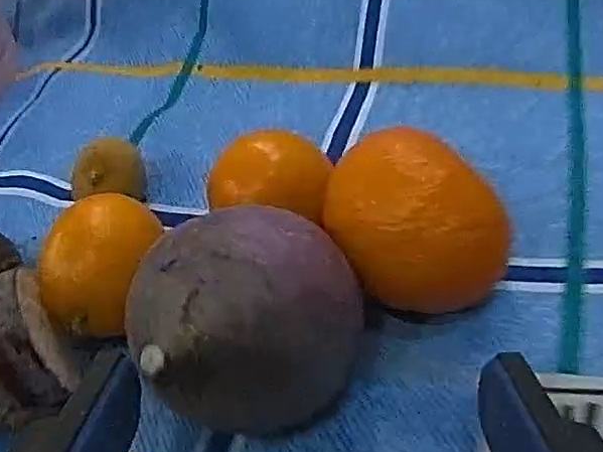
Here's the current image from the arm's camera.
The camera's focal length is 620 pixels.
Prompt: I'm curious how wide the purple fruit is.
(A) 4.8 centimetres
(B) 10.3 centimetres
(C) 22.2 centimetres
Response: A

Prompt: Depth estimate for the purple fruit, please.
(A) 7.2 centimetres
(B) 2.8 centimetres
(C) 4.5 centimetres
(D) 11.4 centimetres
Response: D

